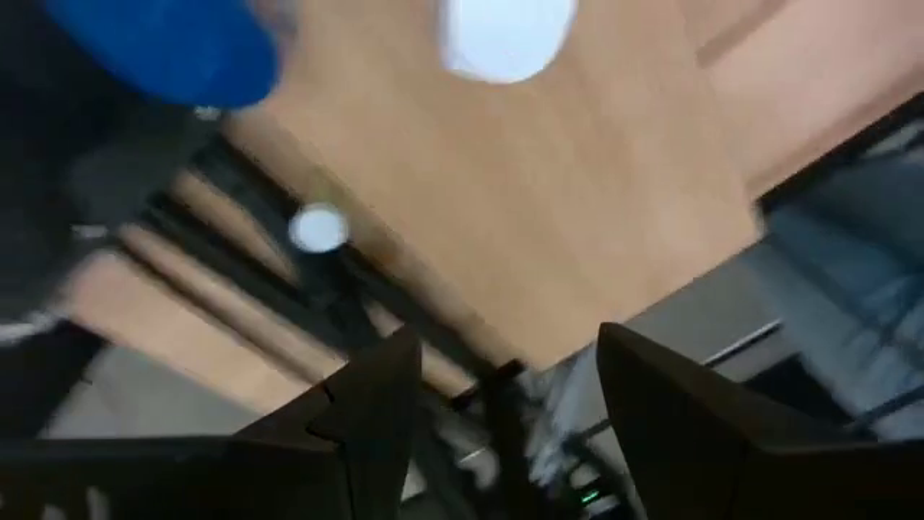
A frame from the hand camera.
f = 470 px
- With only the camera's flash as light, would the white cap located at (319, 228) receive less flash light than the blue cap located at (188, 49)?
= yes
- If a level laser beam moves downward across the image from its top, which of the blue cap located at (188, 49) or the white cap located at (319, 228) does it cross first?
= the blue cap
- A rope from the camera is just long enough to reach the blue cap located at (188, 49). Would it reach the white cap located at (319, 228) too?
= no
- For a grab at the centre of this view, which way should the robot correct to get the white cap located at (319, 228), left or right?
= left
